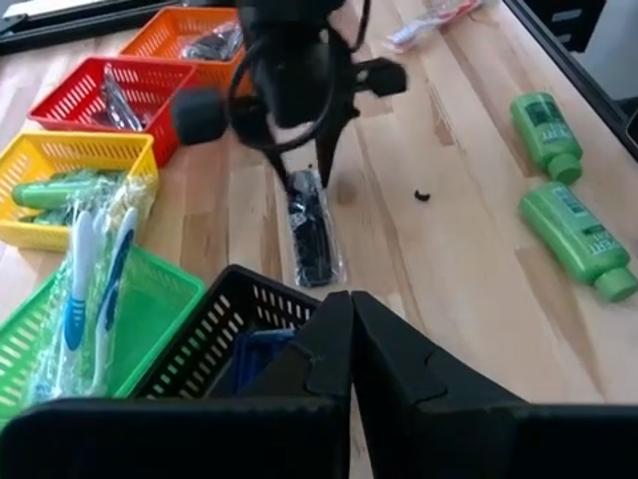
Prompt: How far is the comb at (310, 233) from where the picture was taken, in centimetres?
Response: From where the picture was taken, the comb at (310, 233) is about 36.0 cm away.

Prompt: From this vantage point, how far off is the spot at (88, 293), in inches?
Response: From the viewpoint of this photo, the spot at (88, 293) is 11.1 in away.

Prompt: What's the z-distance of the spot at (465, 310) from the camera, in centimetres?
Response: In camera coordinates, the spot at (465, 310) has a depth of 31.9 cm.

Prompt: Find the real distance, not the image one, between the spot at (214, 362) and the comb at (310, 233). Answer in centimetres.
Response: In the real scene, the spot at (214, 362) and the comb at (310, 233) are separated by 12.8 cm, point to point.

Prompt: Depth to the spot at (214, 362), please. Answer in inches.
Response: The spot at (214, 362) appears at a camera distance of 11.9 in.

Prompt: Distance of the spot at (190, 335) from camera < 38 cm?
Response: yes

